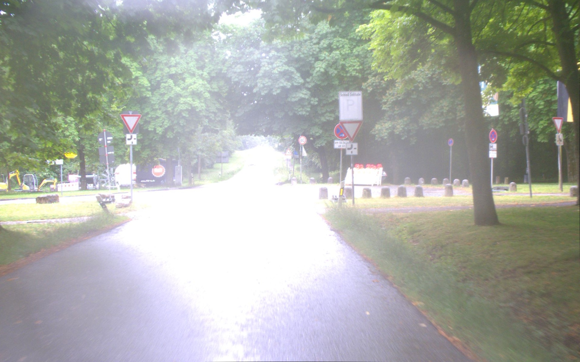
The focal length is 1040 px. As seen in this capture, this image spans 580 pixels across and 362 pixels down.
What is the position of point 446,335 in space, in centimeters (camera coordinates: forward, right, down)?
(948, 145, 144)

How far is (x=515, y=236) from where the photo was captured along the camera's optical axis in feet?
75.5

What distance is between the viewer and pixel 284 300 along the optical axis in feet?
38.2

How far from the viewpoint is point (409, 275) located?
1494 cm

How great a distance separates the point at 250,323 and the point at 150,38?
63.0 ft

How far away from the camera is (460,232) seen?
25.7m

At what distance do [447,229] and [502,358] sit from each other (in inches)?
737

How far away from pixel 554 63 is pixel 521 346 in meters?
24.6

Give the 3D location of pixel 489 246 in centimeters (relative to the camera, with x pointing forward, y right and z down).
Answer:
(2188, 427, 146)

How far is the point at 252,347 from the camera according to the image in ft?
28.1

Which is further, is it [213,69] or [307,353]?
[213,69]

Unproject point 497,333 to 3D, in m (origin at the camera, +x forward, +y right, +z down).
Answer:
(10.04, 2.03, 1.51)

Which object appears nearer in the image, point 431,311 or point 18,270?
point 431,311

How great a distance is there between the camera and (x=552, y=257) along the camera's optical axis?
18110 millimetres

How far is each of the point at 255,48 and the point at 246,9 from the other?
2041 inches

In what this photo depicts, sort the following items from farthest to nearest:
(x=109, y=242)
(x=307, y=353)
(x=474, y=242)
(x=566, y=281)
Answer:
(x=474, y=242), (x=109, y=242), (x=566, y=281), (x=307, y=353)

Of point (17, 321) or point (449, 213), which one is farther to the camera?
point (449, 213)

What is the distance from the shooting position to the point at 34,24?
24.4 meters

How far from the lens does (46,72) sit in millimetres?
28922

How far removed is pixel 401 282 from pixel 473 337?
456 cm

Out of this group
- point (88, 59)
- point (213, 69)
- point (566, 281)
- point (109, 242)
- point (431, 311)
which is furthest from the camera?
point (213, 69)

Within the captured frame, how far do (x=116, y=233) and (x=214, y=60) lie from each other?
5419 cm

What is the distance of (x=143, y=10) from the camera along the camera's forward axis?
25.0m
